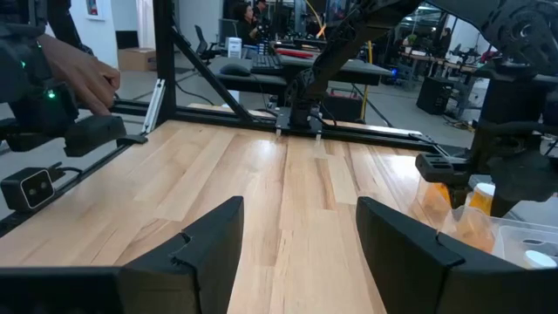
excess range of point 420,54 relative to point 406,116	0.59 m
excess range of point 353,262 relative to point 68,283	0.33 m
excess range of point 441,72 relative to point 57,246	4.10 m
